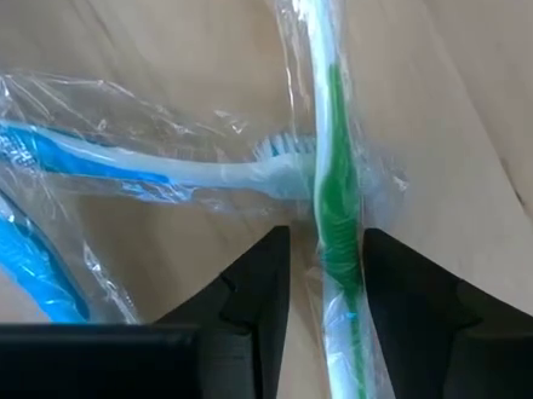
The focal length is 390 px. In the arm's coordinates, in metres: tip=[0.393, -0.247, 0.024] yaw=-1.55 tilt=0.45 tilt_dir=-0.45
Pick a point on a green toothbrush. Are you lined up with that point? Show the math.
Green toothbrush: at (330, 145)
Where the gripper would land: (329, 252)
Gap right in the image ≈ -0.003 m
Gap up in the image ≈ 0.029 m
Image right, in the arm's axes = (cos(yaw), sin(yaw)) = (cos(-1.55), sin(-1.55)) = (0.021, -1.000)
Image up, in the arm's axes = (-sin(yaw), cos(yaw)) = (1.000, 0.021)
Move = gap right * image right + gap up * image up = -0.003 * (0.021, -1.000) + 0.029 * (1.000, 0.021) = (0.029, 0.004) m
Target = tip + move = (0.393, -0.247) + (0.029, 0.004) = (0.422, -0.243) m
Distance to move = sqrt(0.029^2 + 0.004^2) = 0.029 m
Lined up (within 0.02 m)? 0.029 >= 0.02, so no
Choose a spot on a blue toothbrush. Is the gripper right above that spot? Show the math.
Blue toothbrush: at (85, 162)
Where the gripper would land: (329, 252)
Gap right in the image ≈ -0.062 m
Gap up in the image ≈ 0.023 m
Image right, in the arm's axes = (cos(yaw), sin(yaw)) = (cos(-1.55), sin(-1.55)) = (0.021, -1.000)
Image up, in the arm's axes = (-sin(yaw), cos(yaw)) = (1.000, 0.021)
Move = gap right * image right + gap up * image up = -0.062 * (0.021, -1.000) + 0.023 * (1.000, 0.021) = (0.022, 0.062) m
Target = tip + move = (0.393, -0.247) + (0.022, 0.062) = (0.415, -0.185) m
Distance to move = sqrt(0.022^2 + 0.062^2) = 0.066 m
Lined up (within 0.02 m)? 0.066 >= 0.02, so no
